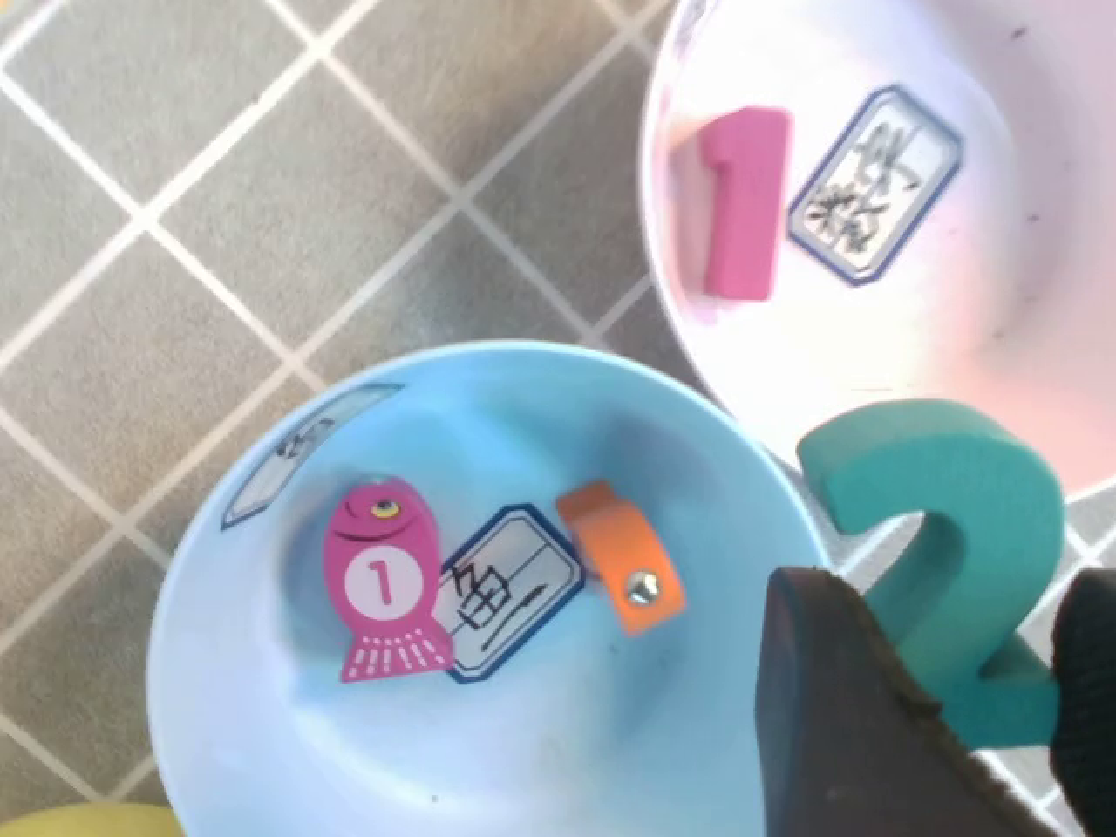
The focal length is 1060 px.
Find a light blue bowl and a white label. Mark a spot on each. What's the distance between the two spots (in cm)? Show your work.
Light blue bowl: at (605, 733), depth ≈ 23.0 cm
White label: at (893, 161), depth ≈ 22.1 cm
Difference in the image plane ≈ 13.5 cm
Depth difference = 23.0 - 22.1 = 0.9 cm
Straight-line distance = sqrt(difference in the image plane^2 + depth difference^2) = sqrt(13.5^2 + 0.9^2) = 13.5 cm
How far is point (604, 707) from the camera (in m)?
0.230
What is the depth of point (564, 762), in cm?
23.0
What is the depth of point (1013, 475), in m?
0.112
